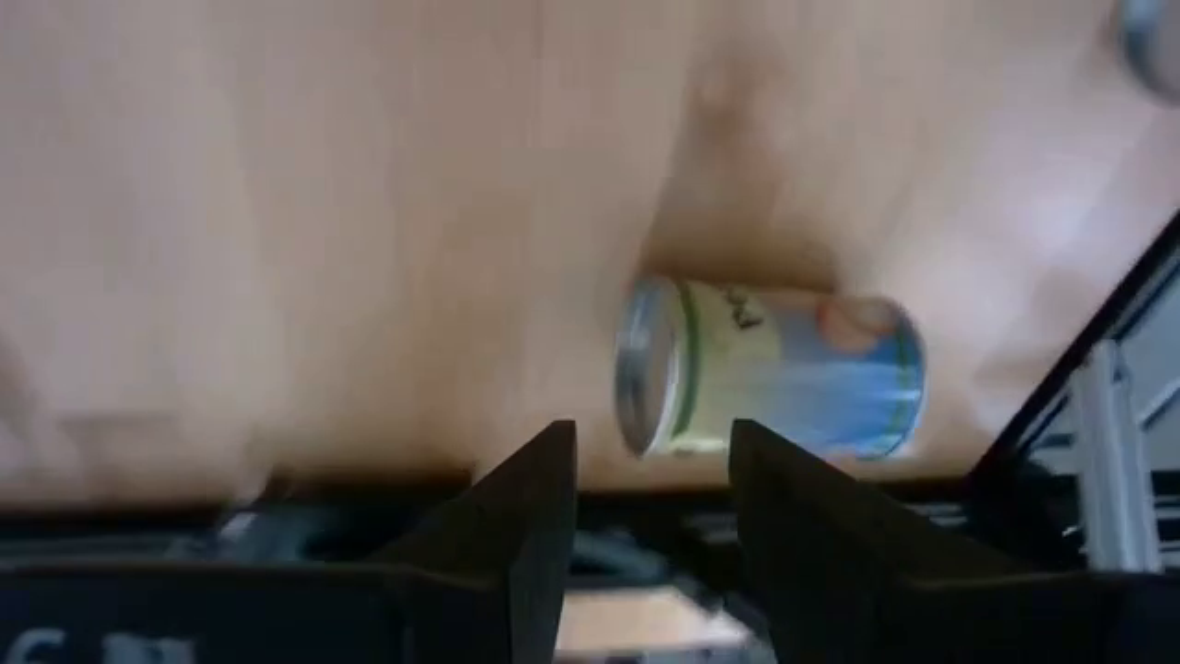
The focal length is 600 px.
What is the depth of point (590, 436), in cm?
29.3
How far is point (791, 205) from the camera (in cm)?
23.0
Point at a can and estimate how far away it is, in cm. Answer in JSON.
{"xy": [801, 360], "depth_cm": 20.5}
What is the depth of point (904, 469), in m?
0.351
